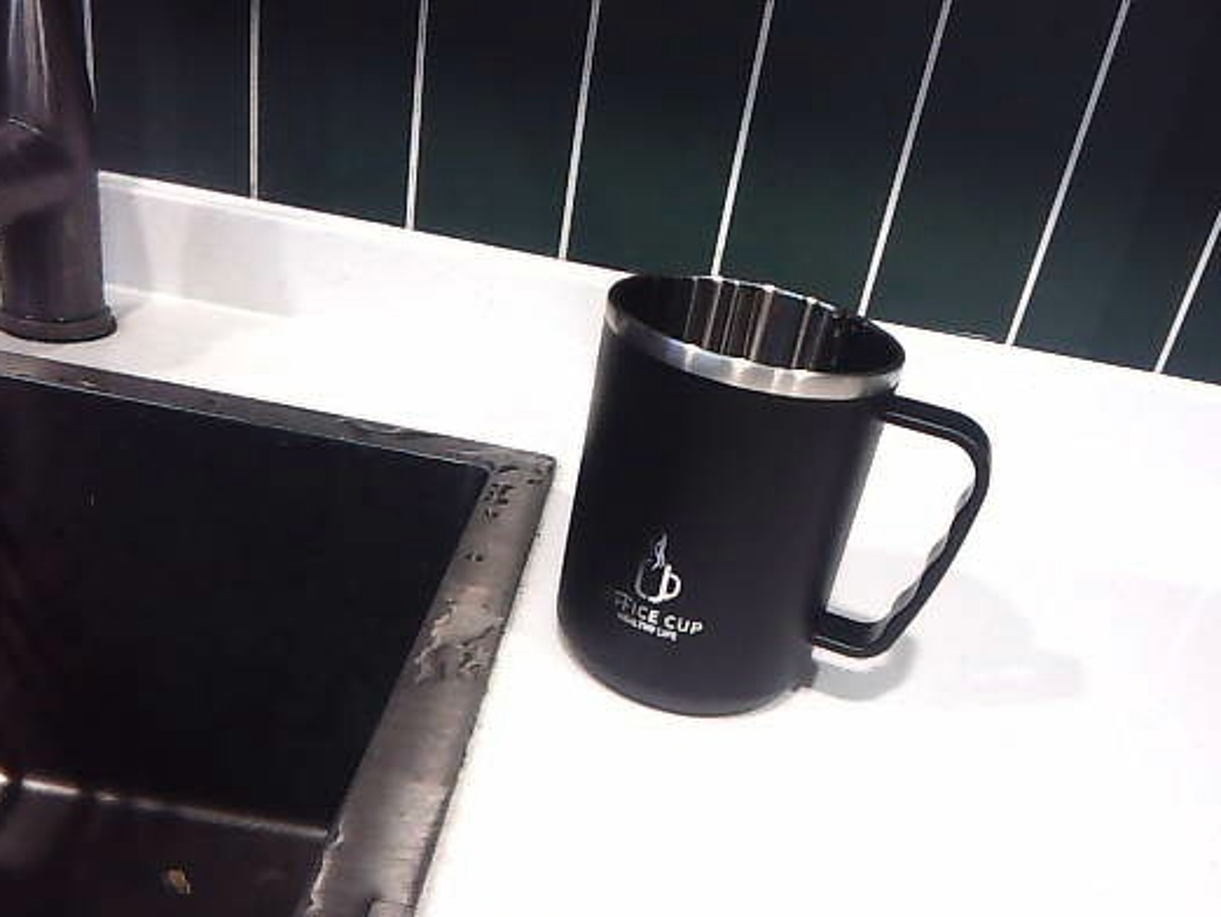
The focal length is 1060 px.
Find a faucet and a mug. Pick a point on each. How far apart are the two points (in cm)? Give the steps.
Faucet: pixel (12, 176), depth ≈ 41.1 cm
Mug: pixel (747, 398), depth ≈ 26.4 cm
Offset in the image plane ≈ 28.9 cm
Depth offset = 41.1 − 26.4 = 14.7 cm
Straight-line distance = √(offset in the image plane² + depth offset²) = √(28.9² + 14.7²) = 32.4 cm
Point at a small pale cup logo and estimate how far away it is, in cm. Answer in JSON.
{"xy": [658, 583], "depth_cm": 29.2}
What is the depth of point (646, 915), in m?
0.244
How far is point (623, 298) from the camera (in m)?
0.295
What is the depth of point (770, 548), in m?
0.286
